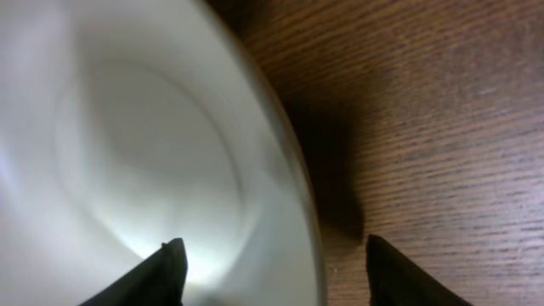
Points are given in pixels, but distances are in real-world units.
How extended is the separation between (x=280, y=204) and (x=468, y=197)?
6.4 centimetres

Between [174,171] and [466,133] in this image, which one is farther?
[174,171]

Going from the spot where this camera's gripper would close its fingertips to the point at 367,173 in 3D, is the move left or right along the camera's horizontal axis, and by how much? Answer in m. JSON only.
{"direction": "right", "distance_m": 0.035}

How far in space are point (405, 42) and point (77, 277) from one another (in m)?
0.22

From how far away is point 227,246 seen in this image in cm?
13.1

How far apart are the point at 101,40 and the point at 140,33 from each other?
0.072 feet

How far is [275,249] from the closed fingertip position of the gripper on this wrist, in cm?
2.5

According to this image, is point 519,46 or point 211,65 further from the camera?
point 211,65

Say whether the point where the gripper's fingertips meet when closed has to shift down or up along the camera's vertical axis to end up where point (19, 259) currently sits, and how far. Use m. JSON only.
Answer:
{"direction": "down", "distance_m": 0.033}

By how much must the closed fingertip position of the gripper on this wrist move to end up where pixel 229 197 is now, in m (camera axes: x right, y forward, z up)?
(-0.018, 0.028, 0.015)

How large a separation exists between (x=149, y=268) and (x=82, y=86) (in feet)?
0.35

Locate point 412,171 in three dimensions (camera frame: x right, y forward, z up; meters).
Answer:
(0.048, 0.092, -0.006)

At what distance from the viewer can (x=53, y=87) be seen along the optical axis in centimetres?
13.8

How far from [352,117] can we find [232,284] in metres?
0.10

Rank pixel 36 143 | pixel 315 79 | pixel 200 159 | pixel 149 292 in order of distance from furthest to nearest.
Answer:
pixel 36 143
pixel 200 159
pixel 315 79
pixel 149 292

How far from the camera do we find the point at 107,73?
126 millimetres

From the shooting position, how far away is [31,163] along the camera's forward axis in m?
0.16

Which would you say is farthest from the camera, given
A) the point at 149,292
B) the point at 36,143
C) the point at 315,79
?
the point at 36,143

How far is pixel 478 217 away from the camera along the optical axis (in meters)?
0.09

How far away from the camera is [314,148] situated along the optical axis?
0.10 meters

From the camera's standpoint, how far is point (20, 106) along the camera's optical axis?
14.7cm

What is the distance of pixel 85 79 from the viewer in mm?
131

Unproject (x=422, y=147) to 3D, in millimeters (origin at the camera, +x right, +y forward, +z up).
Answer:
(49, 89, 1)

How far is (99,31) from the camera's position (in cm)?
11.7

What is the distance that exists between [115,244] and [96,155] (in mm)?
56

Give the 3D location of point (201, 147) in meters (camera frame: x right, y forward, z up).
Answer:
(-0.030, 0.120, 0.002)
